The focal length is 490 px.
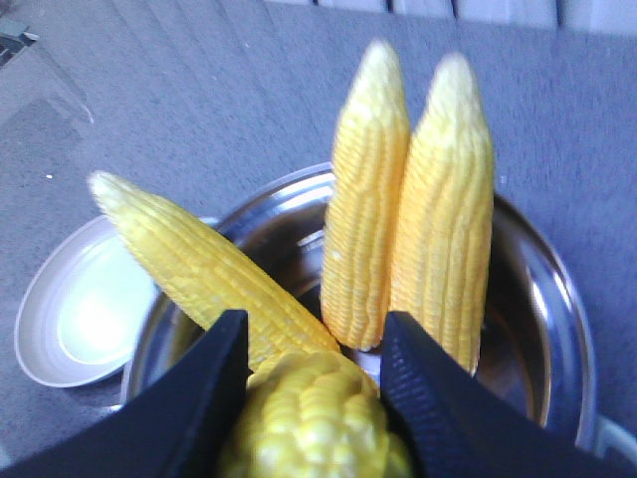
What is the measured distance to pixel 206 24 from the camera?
821 mm

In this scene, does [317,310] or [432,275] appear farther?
[317,310]

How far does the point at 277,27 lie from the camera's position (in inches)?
28.98

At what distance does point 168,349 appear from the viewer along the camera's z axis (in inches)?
11.54

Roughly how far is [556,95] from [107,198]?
422 mm

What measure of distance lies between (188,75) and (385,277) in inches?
22.66

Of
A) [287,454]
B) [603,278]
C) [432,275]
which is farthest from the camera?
[603,278]

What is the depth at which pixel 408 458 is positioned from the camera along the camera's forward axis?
0.09 m

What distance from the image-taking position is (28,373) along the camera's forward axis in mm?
460

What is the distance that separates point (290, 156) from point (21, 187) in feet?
1.36

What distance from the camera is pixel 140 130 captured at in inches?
27.13

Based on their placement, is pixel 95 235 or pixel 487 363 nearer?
pixel 487 363

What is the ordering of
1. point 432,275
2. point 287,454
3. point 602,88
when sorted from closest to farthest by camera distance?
point 287,454 < point 432,275 < point 602,88

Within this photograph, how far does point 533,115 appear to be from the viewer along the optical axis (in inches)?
18.82

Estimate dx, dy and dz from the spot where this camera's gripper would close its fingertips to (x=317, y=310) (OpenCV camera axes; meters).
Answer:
(-0.001, 0.029, 0.217)

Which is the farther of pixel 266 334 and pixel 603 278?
pixel 603 278

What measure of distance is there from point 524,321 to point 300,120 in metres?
0.40

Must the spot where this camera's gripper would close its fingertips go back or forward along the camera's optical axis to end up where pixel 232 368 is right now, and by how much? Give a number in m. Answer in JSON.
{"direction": "back", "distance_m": 0.023}

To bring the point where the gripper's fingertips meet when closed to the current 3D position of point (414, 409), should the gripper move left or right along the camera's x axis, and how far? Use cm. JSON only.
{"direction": "right", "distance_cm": 1.8}

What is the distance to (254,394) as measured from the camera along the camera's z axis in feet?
0.35

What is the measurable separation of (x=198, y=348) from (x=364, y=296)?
0.630 ft

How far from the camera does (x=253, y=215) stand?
1.061 feet

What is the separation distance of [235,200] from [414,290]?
326 mm

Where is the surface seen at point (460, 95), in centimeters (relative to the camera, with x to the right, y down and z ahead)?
(6.3, -5.8, 22.1)

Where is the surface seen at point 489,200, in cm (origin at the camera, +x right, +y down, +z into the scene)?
(7.9, -1.1, 22.8)

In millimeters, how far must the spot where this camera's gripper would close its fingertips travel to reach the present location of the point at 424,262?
134

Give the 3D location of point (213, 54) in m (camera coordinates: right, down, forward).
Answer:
(-0.158, -0.258, 0.752)
